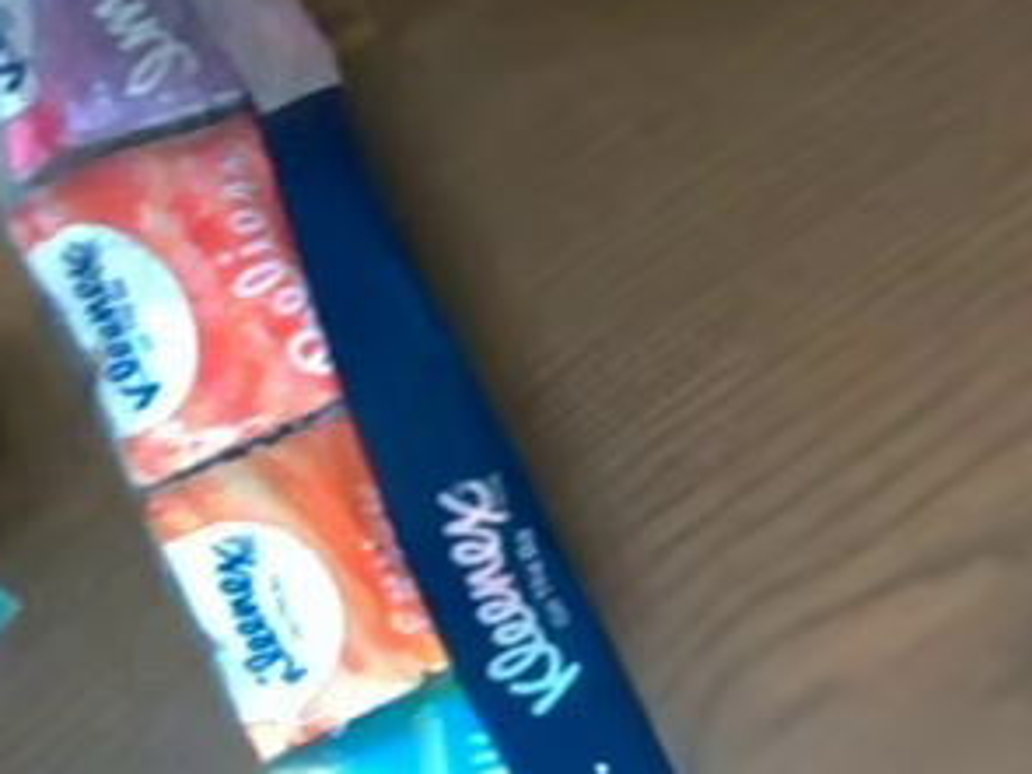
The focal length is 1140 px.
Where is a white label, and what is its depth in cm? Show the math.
Pixel: (117, 292)
Edges: (81, 225), (173, 413)
Size in the image = sqrt((173 - 81)^2 + (413 - 225)^2) = 209 px
Physical size ≈ 3.4 cm
Depth = focal length * physical size / size in the image = 1140 * 3.4 / 209 = 18.5 cm
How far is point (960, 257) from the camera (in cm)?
28.0
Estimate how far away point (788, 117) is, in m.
0.269
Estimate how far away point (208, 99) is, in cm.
19.0
